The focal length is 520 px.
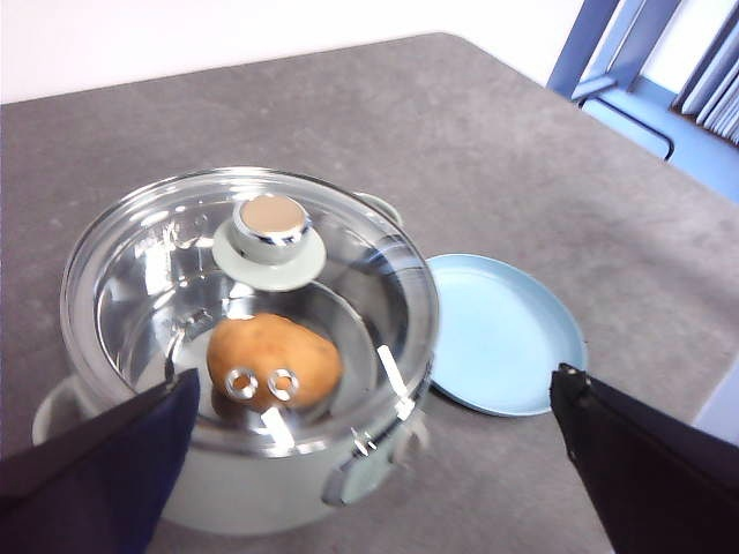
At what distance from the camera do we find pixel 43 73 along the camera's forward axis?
2.205 ft

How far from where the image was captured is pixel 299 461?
28.8 centimetres

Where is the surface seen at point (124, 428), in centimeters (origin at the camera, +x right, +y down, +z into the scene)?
(-4.7, 2.8, 9.8)

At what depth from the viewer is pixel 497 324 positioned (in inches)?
21.92

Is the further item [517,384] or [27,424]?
[517,384]

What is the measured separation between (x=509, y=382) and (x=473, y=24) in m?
1.00

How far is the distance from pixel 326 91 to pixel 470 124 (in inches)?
9.51

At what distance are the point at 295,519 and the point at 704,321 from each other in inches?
21.75

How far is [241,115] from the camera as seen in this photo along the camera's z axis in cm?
74.5

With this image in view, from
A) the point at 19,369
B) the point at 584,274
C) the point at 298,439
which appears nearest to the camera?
the point at 298,439

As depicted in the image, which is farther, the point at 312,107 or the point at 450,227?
the point at 312,107

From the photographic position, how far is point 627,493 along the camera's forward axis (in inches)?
4.03

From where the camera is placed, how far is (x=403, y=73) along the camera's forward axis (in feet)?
3.13

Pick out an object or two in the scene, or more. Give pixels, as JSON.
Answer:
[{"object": "potato", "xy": [275, 361]}]

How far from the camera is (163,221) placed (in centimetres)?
39.1

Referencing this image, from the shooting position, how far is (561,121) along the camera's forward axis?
944 mm

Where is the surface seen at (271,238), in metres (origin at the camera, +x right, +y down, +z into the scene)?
(-0.062, -0.023, 0.308)

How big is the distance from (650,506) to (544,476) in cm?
39.1
